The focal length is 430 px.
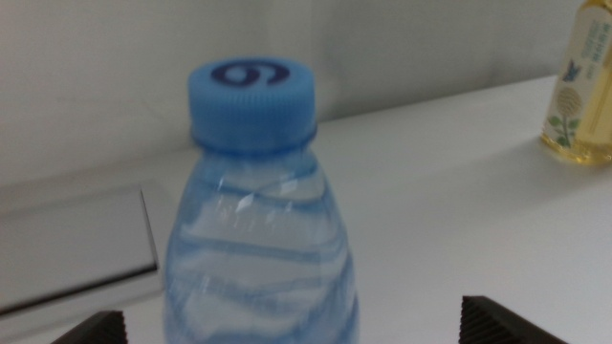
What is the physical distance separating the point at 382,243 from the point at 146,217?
0.554 ft

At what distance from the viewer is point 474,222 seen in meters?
0.31

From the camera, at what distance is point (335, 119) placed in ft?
1.55

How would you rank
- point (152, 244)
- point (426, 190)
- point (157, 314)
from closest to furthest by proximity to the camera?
point (157, 314), point (152, 244), point (426, 190)

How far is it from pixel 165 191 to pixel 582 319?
288 mm

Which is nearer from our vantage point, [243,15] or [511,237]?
[511,237]

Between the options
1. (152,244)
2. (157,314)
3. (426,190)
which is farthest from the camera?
(426,190)

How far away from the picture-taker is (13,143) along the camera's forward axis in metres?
0.34

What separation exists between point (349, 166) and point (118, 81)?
7.92 inches

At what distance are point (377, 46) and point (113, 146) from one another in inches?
10.79

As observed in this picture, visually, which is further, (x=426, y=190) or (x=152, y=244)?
(x=426, y=190)

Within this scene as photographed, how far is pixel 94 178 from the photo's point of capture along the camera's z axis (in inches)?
14.04

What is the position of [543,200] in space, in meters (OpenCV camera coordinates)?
(0.177, 0.019, 0.330)

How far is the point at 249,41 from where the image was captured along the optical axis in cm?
37.9

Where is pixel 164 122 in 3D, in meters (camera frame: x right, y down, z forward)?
(-0.130, -0.046, 0.386)

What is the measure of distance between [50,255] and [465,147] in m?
0.34

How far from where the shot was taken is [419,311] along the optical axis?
0.24 metres

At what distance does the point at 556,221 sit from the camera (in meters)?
0.31

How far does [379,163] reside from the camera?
37.2cm

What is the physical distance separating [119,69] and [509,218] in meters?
0.32

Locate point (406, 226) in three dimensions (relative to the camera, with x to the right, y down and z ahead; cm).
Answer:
(6.8, 3.7, 30.3)

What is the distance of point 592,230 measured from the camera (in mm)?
301

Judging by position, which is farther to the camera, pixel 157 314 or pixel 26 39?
pixel 26 39
